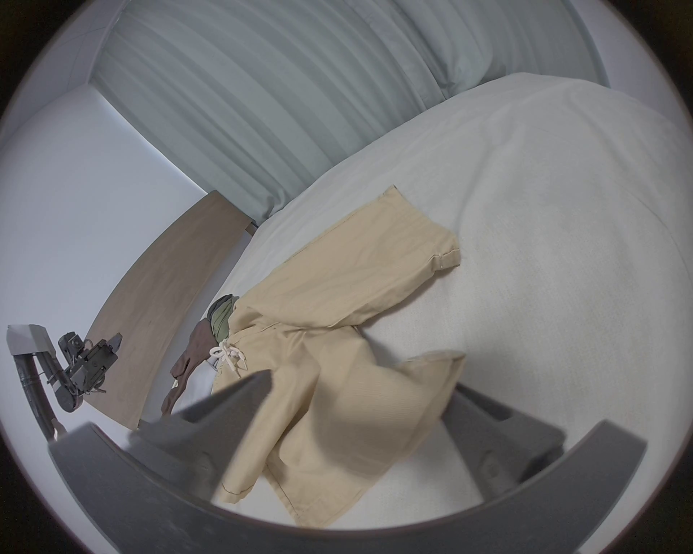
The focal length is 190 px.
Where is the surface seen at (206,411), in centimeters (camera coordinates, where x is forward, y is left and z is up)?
(4.8, 4.9, -4.7)

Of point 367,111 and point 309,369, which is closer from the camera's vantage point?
point 309,369

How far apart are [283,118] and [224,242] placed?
0.857m

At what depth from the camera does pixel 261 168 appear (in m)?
1.077

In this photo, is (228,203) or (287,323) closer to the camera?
(287,323)

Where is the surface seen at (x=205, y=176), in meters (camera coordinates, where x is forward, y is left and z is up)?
(1.027, 0.990, 0.715)

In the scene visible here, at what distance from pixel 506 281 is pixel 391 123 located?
111.2cm

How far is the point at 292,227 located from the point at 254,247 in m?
0.424

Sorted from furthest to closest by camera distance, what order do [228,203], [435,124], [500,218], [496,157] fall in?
[228,203] → [435,124] → [496,157] → [500,218]

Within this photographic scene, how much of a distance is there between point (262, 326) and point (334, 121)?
1.078 metres

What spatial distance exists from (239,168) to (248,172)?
6.9cm

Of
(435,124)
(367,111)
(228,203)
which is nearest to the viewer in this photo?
(435,124)

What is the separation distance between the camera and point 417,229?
204mm

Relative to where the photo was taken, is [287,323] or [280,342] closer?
[287,323]

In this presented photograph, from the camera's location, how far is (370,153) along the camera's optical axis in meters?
0.707

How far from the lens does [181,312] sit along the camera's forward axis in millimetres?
778

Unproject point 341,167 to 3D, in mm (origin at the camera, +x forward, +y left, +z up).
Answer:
(859, 22, 555)

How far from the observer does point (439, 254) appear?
0.145 m

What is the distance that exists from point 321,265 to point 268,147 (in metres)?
1.134

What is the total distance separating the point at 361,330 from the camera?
18.1 centimetres

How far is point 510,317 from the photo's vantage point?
0.101 m

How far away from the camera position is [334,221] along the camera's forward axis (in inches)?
16.44

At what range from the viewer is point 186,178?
103.6cm
